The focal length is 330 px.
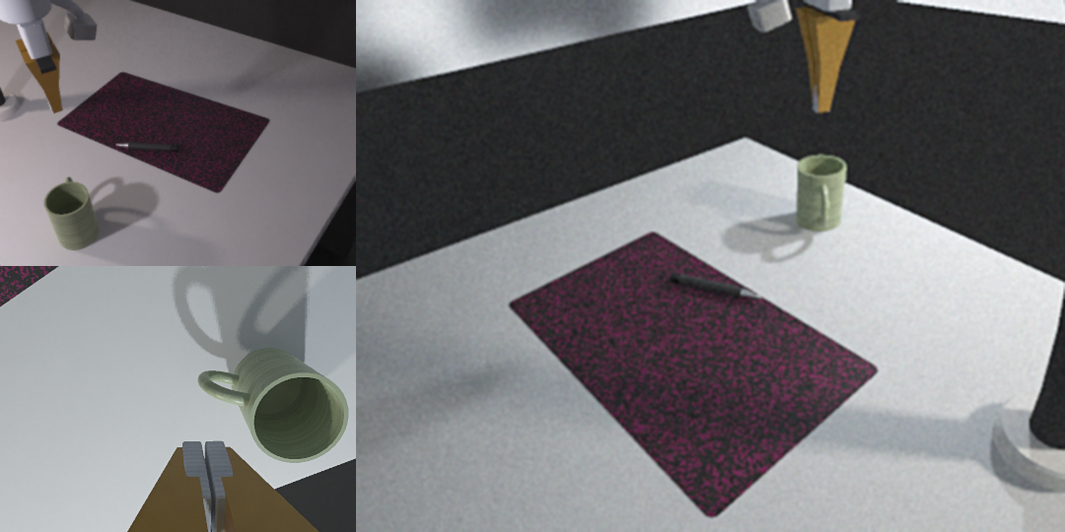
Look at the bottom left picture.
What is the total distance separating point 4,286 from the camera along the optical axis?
0.28 metres

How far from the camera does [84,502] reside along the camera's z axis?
0.36m

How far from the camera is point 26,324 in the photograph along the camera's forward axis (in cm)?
29.4

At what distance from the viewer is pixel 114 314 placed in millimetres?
290

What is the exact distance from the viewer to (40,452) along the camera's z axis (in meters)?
0.34

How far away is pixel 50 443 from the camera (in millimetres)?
334

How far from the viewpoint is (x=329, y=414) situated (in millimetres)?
246

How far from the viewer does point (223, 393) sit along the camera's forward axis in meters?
0.23

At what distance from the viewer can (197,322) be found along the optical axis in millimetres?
291
